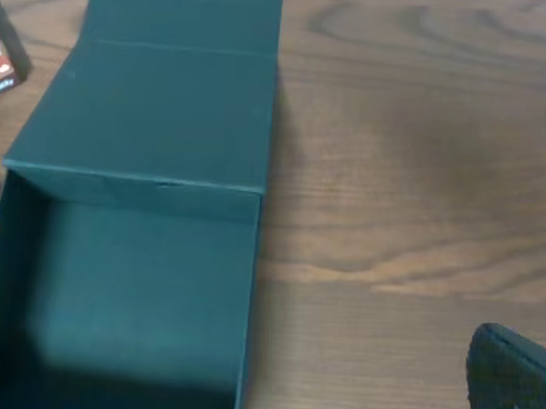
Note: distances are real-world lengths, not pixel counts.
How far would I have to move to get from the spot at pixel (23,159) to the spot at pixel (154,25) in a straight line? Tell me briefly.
I'd say 20.7 cm.
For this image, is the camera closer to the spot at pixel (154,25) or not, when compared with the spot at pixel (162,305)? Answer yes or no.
No
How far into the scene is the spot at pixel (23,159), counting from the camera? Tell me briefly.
Close to 35.8 cm.
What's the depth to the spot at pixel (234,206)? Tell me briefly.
Its depth is about 39.0 cm.
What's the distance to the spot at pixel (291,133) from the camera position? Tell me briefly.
Depth: 46.3 cm.
